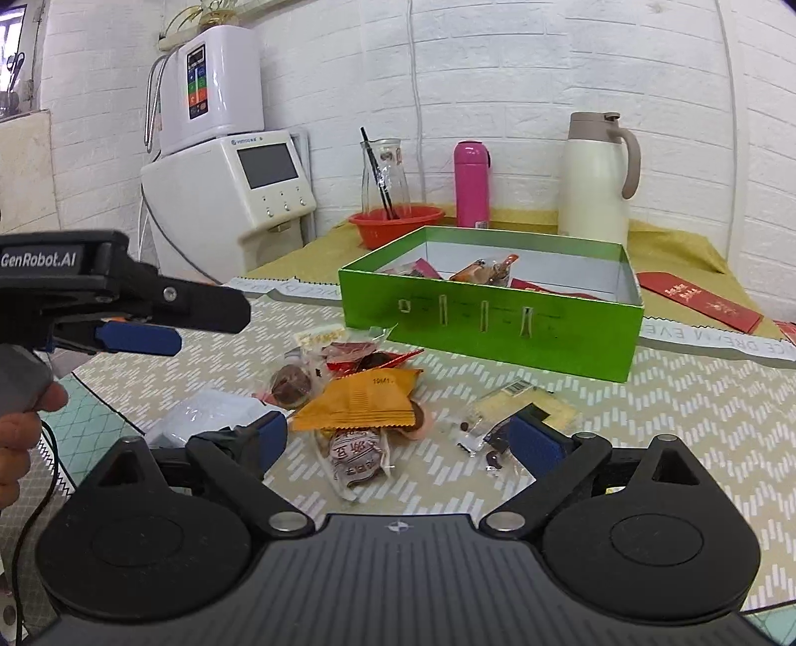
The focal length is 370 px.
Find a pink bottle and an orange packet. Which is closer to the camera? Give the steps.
Pink bottle: pixel (471, 185), depth ≈ 62.8 cm
Orange packet: pixel (363, 400), depth ≈ 21.5 cm
Depths: 21.5 < 62.8
Answer: orange packet
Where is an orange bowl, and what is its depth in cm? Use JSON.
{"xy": [395, 223], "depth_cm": 61.7}
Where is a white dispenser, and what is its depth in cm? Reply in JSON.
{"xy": [233, 193], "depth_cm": 67.3}
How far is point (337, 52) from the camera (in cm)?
68.5
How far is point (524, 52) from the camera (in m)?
0.542
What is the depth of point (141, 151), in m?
0.828
